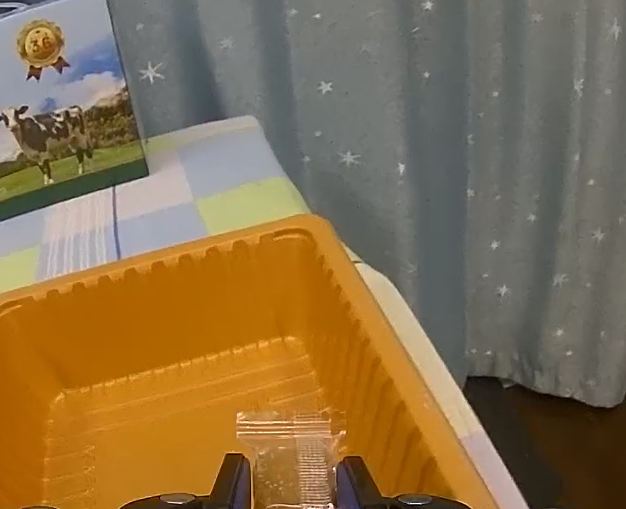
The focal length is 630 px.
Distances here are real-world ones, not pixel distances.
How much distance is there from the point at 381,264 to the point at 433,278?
0.14 m

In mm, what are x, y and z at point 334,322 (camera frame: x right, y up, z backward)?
(11, -34, -322)

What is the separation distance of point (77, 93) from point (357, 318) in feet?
1.43

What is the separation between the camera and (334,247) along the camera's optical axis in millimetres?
346

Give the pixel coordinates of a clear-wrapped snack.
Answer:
(295, 480)

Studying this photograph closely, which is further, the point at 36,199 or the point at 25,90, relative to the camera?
the point at 36,199

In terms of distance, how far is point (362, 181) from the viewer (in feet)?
3.13

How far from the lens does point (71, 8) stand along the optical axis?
0.55 metres

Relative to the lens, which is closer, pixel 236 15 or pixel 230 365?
pixel 230 365

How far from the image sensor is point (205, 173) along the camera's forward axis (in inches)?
25.01

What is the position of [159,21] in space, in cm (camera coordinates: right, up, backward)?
(-19.5, 30.5, -77.4)

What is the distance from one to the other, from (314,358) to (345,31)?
1.970ft

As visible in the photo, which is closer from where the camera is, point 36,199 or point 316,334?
point 316,334

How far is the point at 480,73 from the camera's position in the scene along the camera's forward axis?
3.243 ft

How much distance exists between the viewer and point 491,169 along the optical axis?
1.09m

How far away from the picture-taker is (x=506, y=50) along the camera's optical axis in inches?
38.26

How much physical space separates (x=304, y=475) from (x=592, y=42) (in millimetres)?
995

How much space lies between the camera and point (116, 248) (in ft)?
1.69
